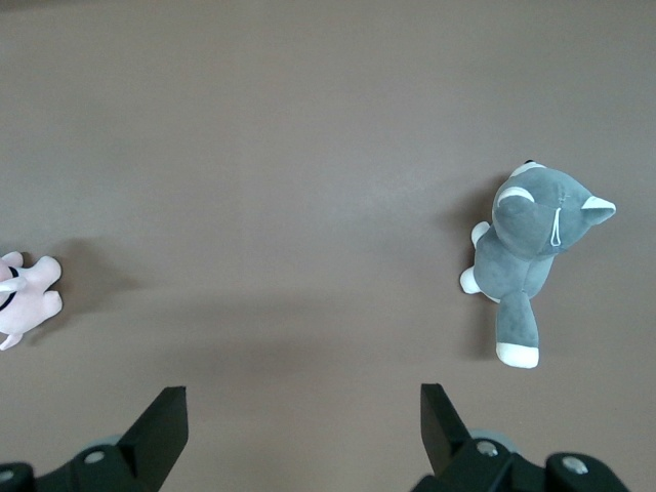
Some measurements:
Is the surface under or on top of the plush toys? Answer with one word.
Under
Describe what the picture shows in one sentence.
Two plush toys, a grey and white one on the right and a pale pink one partly cut off at the left edge, lie on a plain beige-grey surface, with black gripper fingers at the bottom.
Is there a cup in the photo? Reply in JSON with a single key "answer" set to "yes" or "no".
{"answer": "no"}
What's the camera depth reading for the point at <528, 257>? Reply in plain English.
Approximately 508 mm.
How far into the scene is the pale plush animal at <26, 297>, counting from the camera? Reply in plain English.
Around 558 mm.
